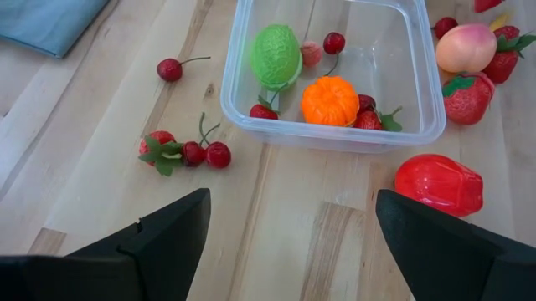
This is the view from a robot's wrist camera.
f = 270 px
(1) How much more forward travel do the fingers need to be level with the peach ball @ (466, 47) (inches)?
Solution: Approx. 7.6 inches.
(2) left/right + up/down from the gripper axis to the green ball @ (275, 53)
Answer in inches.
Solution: Move the gripper 0.2 inches to the left and 2.2 inches up.
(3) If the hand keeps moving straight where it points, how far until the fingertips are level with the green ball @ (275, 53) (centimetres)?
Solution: The green ball @ (275, 53) is 15.9 centimetres ahead.
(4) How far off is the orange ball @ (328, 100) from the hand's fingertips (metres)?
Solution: Looks like 0.146 metres.
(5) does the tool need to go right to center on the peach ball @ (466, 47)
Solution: yes
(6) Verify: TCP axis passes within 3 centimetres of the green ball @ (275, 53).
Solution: no
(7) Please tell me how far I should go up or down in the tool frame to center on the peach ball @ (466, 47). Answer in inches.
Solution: The up/down move of the end effector in its own frame that lines it up with the peach ball @ (466, 47) is 2.5 inches up.
